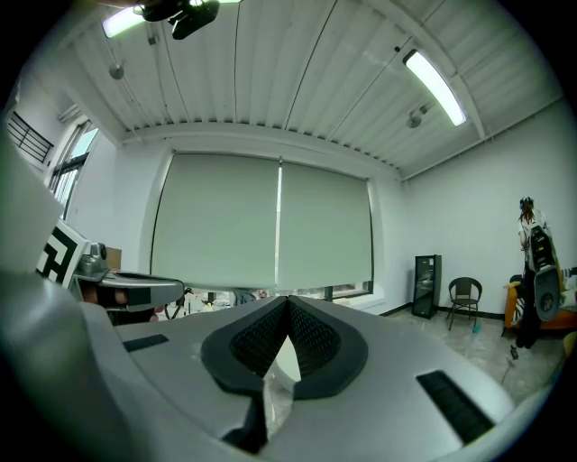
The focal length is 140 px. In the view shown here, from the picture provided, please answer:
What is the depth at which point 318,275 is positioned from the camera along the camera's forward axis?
187.4 centimetres

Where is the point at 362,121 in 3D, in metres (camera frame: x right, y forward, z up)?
(1.083, 1.487, 1.536)

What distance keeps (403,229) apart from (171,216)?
3.984m

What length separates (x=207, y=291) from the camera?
1.537 m

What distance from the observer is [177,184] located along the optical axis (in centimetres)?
161.8

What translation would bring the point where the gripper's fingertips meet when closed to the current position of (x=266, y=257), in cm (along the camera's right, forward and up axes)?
(-26.1, 163.7, -32.2)

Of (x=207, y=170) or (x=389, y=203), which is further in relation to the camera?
(x=389, y=203)

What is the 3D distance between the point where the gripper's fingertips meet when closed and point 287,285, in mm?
1789

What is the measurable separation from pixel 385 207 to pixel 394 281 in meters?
1.365

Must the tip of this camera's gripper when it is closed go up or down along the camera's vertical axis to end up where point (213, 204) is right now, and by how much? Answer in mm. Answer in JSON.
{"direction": "up", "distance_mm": 387}

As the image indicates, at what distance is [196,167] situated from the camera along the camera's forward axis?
5.642ft

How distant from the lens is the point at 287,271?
1781 mm

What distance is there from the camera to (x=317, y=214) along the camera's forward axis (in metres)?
2.030

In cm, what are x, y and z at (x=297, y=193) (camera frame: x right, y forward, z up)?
(16.7, 201.3, 53.7)

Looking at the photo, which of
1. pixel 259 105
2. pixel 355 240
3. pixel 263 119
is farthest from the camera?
pixel 355 240

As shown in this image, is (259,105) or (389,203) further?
(389,203)

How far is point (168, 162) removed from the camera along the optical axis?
1.587 m

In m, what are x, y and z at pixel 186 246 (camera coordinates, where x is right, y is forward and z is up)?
(-1.312, 1.528, -0.232)

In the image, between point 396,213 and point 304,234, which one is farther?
point 396,213

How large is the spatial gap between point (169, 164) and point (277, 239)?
2072 millimetres

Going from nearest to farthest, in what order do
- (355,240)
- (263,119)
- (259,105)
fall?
(259,105), (263,119), (355,240)

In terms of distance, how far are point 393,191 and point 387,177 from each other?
33.0cm

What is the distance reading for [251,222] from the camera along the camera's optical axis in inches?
70.02

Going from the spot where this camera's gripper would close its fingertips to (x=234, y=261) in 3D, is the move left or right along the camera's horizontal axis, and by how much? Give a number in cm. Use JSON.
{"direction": "left", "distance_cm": 65.6}

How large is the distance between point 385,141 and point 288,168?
171.9 cm

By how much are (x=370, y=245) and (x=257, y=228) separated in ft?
6.348

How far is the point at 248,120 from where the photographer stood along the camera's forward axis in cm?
164.2
